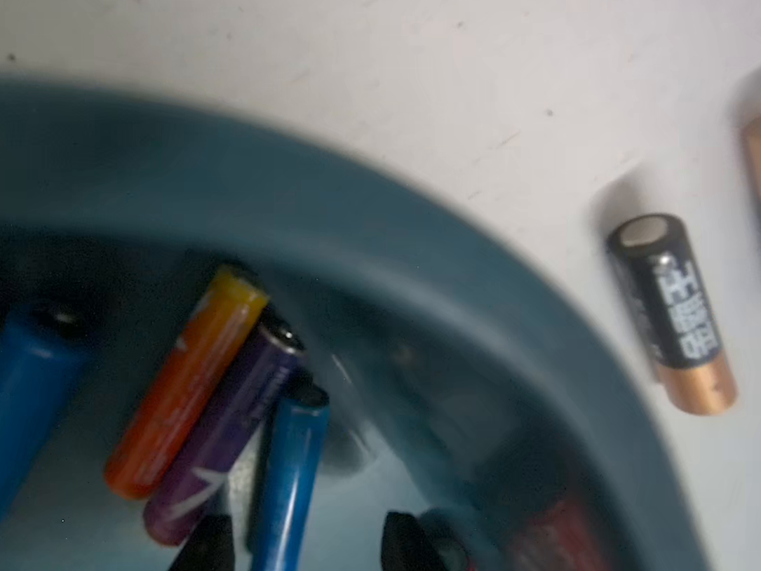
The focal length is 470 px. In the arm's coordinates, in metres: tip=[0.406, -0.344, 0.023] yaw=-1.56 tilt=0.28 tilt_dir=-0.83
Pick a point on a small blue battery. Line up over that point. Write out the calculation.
Small blue battery: at (290, 496)
Spot straight below the gripper: (312, 527)
Gap right in the image ≈ -0.004 m
Gap up in the image ≈ 0.008 m
Image right, in the arm's axes = (cos(yaw), sin(yaw)) = (cos(-1.56), sin(-1.56)) = (0.011, -1.000)
Image up, in the arm's axes = (-sin(yaw), cos(yaw)) = (1.000, 0.011)
Move = gap right × image right + gap up × image up = -0.004 × (0.011, -1.000) + 0.008 × (1.000, 0.011) = (0.008, 0.004) m
Target = tip + move = (0.406, -0.344) + (0.008, 0.004) = (0.414, -0.340) m
Length of the move = √(0.008² + 0.004²) = 0.009 m
Lined up to begin with (within 0.02 m)? 0.009 < 0.02, so yes
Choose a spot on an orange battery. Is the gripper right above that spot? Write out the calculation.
Orange battery: at (184, 394)
Spot straight below the gripper: (312, 527)
Gap right in the image ≈ -0.023 m
Gap up in the image ≈ 0.031 m
Image right, in the arm's axes = (cos(yaw), sin(yaw)) = (cos(-1.56), sin(-1.56)) = (0.011, -1.000)
Image up, in the arm's axes = (-sin(yaw), cos(yaw)) = (1.000, 0.011)
Move = gap right × image right + gap up × image up = -0.023 × (0.011, -1.000) + 0.031 × (1.000, 0.011) = (0.031, 0.023) m
Target = tip + move = (0.406, -0.344) + (0.031, 0.023) = (0.437, -0.321) m
Length of the move = √(0.031² + 0.023²) = 0.039 m
Lined up (within 0.02 m)? 0.039 ≥ 0.02, so no
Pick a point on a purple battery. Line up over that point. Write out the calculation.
Purple battery: at (221, 445)
Spot straight below the gripper: (312, 527)
Gap right in the image ≈ -0.017 m
Gap up in the image ≈ 0.021 m
Image right, in the arm's axes = (cos(yaw), sin(yaw)) = (cos(-1.56), sin(-1.56)) = (0.011, -1.000)
Image up, in the arm's axes = (-sin(yaw), cos(yaw)) = (1.000, 0.011)
Move = gap right × image right + gap up × image up = -0.017 × (0.011, -1.000) + 0.021 × (1.000, 0.011) = (0.021, 0.017) m
Target = tip + move = (0.406, -0.344) + (0.021, 0.017) = (0.427, -0.327) m
Length of the move = √(0.021² + 0.017²) = 0.027 m
Lined up to begin with (within 0.02 m)? 0.027 ≥ 0.02, so no
